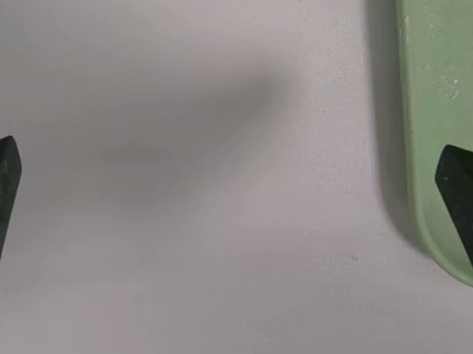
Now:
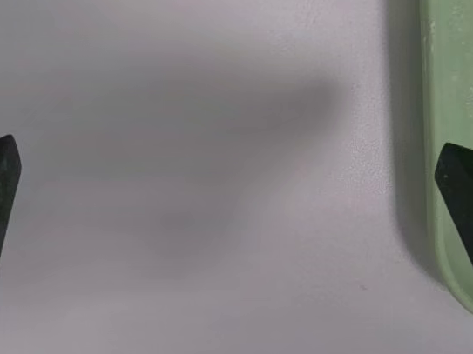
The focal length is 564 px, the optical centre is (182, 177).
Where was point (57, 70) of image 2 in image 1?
[78, 64]
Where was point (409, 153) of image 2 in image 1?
[389, 134]
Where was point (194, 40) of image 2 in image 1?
[199, 37]
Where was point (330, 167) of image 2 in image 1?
[320, 148]
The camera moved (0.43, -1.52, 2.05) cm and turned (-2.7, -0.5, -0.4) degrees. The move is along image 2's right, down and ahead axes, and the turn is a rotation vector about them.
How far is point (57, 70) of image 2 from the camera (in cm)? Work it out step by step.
Match in image 1: (78, 64)
Lens distortion: small
Without the rotation = (78, 64) rotated by (2.7, 0.5, 0.4) degrees = (83, 36)
Shift in y = 36 - 70 = -34 px
Pixels from centre = 36 - 177 = -141 px
Depth = (focal length × move down - pixels from centre × move ahead) / shift = (564 × (-1.52) - (-141) × 2.05) / (-34) = (-857.28 - (-289.05)) / (-34) = -568.23 / (-34) = 16.7 cm
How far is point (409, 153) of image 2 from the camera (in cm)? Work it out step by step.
Match in image 1: (389, 134)
Lens distortion: small
Without the rotation = (389, 134) rotated by (2.7, 0.5, 0.4) degrees = (396, 108)
Shift in y = 108 - 153 = -45 px
Pixels from centre = 108 - 177 = -69 px
Depth = (focal length × move down - pixels from centre × move ahead) / shift = (564 × (-1.52) - (-69) × 2.05) / (-45) = (-857.28 - (-141.45)) / (-45) = -715.83 / (-45) = 15.9 cm
